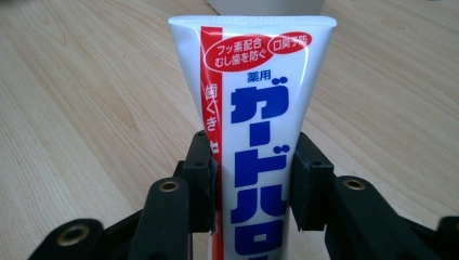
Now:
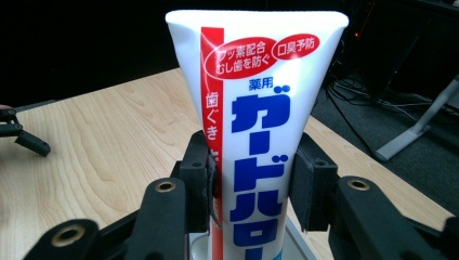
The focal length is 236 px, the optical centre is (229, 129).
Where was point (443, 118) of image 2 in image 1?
out of view
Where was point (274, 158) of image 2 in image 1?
moved
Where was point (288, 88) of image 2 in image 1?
moved
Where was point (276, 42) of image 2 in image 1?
moved
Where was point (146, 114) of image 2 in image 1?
out of view
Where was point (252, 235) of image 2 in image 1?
moved
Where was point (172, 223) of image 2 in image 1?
on the gripper
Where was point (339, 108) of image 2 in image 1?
out of view
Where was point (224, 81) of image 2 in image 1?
moved
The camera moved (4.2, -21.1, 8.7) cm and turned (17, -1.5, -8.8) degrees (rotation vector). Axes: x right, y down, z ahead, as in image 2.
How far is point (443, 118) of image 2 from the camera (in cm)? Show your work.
Same point in image 1: out of view, so can't triangulate
Depth by eye ≈ 161.0 cm
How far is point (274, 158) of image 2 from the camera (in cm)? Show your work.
Same point in image 1: it moved, so can't triangulate
Depth by eye ≈ 8.2 cm
